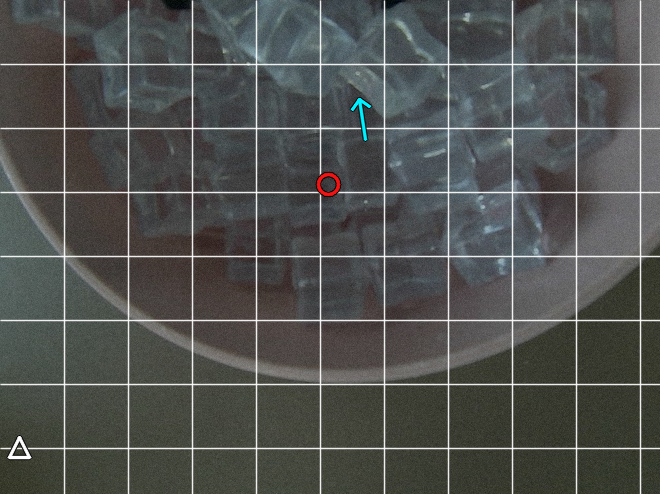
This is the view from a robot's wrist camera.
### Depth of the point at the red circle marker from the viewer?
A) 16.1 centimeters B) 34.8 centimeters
A)

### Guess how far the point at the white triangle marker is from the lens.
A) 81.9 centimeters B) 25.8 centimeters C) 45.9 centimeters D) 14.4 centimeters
B)

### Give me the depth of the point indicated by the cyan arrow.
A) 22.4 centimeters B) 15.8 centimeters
B)

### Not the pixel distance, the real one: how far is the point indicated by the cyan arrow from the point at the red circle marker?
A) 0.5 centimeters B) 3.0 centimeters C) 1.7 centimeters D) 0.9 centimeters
B)

